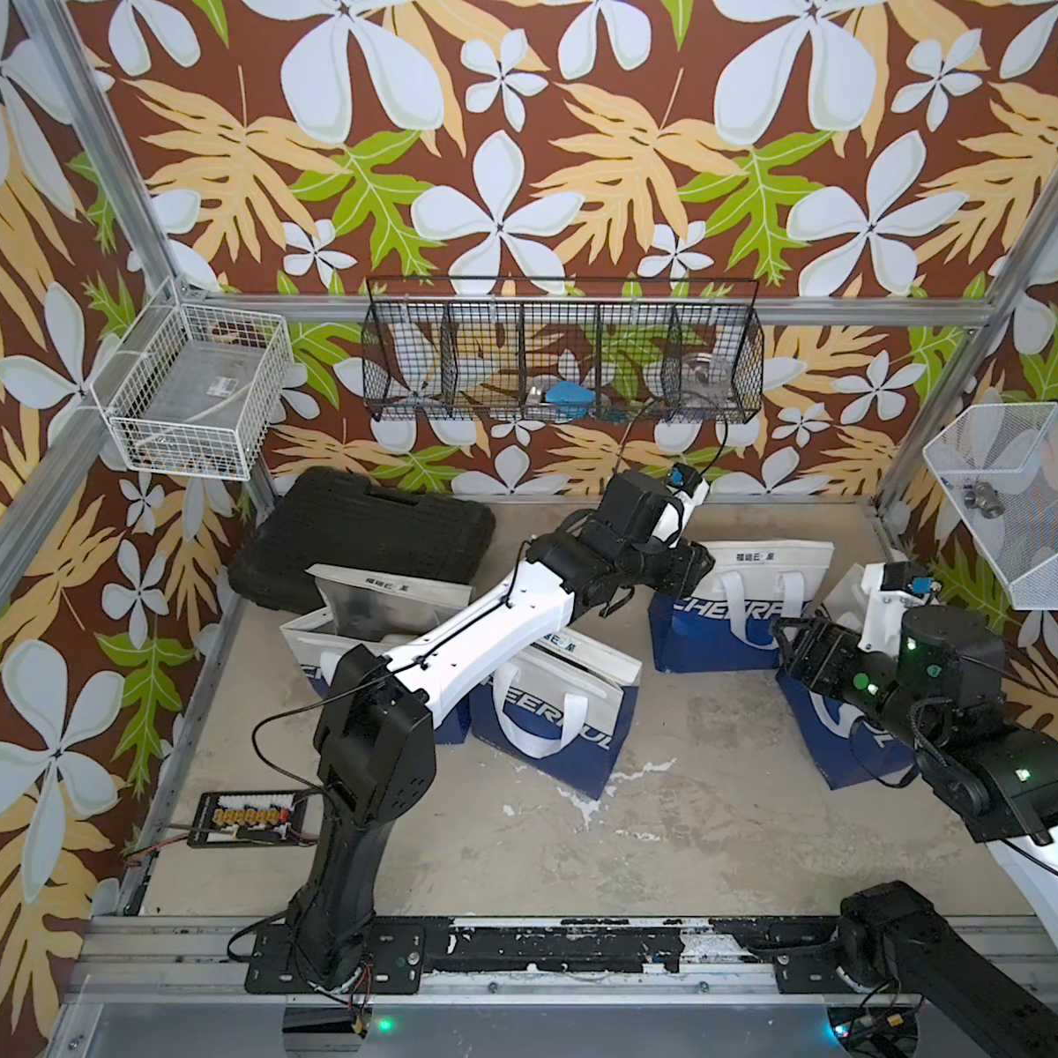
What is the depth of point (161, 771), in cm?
94.1
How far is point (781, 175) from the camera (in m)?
0.82
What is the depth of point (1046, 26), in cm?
71.5
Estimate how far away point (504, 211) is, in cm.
86.2
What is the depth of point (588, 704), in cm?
71.3
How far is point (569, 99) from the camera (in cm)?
75.5
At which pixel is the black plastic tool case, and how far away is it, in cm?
(326, 519), 112.2 cm
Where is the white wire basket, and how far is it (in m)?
(192, 389), 0.864 m
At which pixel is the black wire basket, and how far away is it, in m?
(467, 350), 0.997 m
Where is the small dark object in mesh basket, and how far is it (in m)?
(982, 495), 0.864 m
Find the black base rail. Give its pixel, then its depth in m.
(732, 954), 0.773 m
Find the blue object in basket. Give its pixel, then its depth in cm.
(569, 398), 96.6 cm
